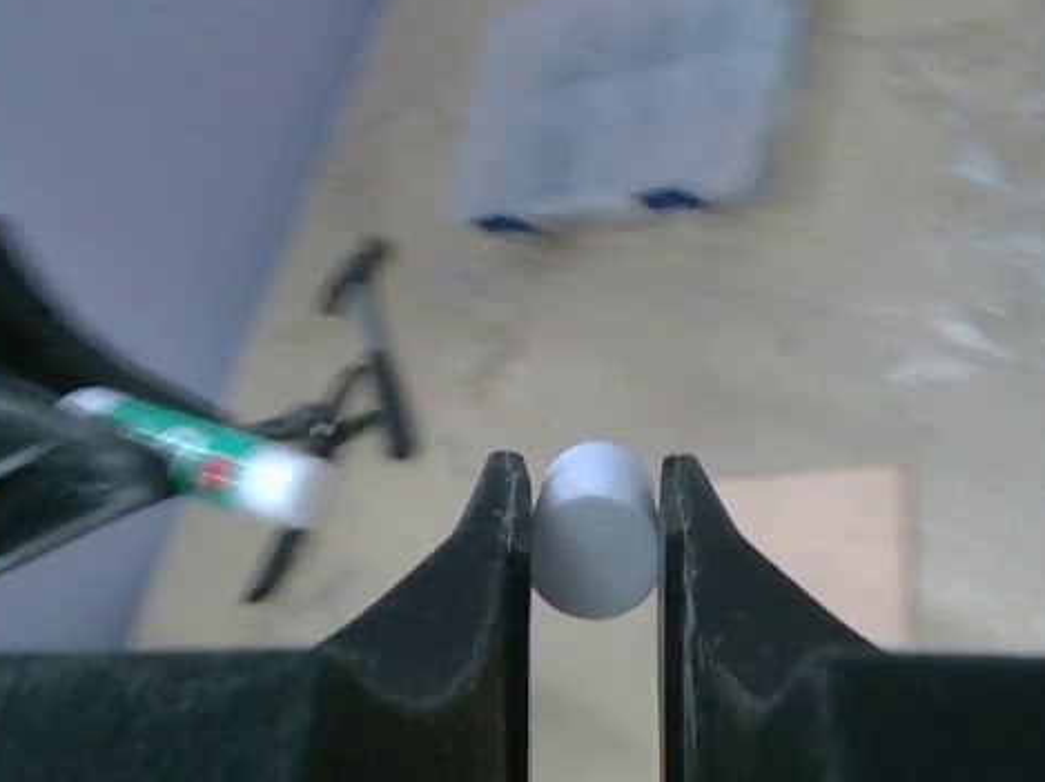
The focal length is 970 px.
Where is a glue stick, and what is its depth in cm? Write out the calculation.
Position in the image: (243, 473)
Edges: (179, 488), (204, 419)
Size in the image = sqrt((204 - 179)^2 + (488 - 419)^2) = 73 px
Actual size: about 1.8 cm
Distance from the camera = focal length * actual size / size in the image = 970 * 1.8 / 73 = 23.9 cm
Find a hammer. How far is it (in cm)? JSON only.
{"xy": [348, 299], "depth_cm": 67.9}
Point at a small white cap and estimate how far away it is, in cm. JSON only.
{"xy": [598, 524], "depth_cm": 11.4}
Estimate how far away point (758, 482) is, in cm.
42.8
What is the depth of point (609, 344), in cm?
51.0
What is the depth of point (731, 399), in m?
0.450
